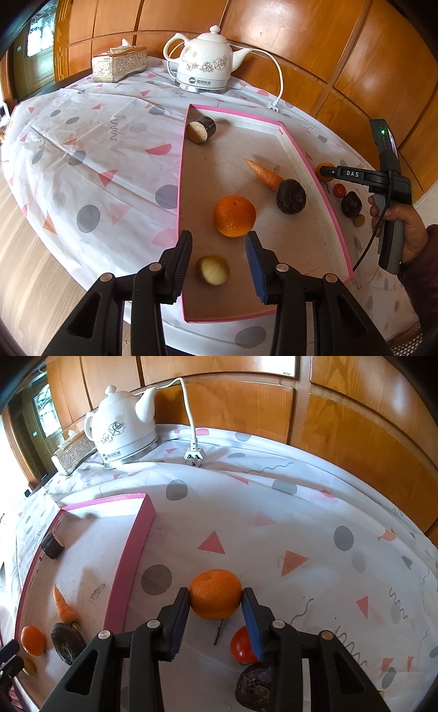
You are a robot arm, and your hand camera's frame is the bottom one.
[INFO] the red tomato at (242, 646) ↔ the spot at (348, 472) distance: 12.4 inches.
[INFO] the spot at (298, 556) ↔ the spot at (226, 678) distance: 5.3 inches.
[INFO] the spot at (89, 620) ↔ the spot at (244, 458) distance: 12.4 inches.
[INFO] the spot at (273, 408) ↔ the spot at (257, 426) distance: 2.1 inches.
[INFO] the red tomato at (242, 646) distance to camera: 4.0 inches.
